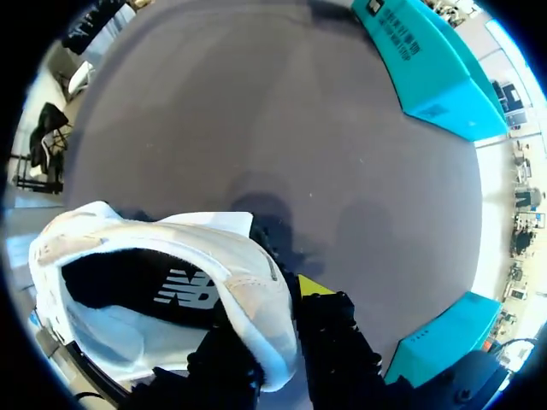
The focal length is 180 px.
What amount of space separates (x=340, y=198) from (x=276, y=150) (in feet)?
0.291

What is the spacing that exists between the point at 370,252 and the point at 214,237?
18.8 cm

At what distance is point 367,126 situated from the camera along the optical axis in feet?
0.658

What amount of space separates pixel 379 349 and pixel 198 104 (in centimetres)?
47.1

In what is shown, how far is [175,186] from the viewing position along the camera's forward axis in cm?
17.3

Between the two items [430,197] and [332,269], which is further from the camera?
[430,197]

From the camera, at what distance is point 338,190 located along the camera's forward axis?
7.74 inches

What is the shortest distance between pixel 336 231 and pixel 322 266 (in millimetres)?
43

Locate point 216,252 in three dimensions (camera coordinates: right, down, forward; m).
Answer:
(-0.034, 0.021, 0.084)

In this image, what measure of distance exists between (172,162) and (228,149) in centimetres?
7.0

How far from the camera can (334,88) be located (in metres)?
0.194

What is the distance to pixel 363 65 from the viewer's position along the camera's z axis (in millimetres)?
200

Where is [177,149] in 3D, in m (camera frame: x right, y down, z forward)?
(-0.125, -0.070, 0.172)

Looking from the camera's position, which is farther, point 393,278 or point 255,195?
point 393,278

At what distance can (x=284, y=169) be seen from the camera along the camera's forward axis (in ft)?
0.618

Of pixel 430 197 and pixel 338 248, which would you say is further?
pixel 430 197

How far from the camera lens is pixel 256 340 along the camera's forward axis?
0.201 ft

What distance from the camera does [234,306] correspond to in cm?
6.8

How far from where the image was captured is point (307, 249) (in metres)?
0.194

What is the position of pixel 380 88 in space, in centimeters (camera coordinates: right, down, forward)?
(14.8, -18.9, 20.3)

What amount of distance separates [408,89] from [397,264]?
266 millimetres
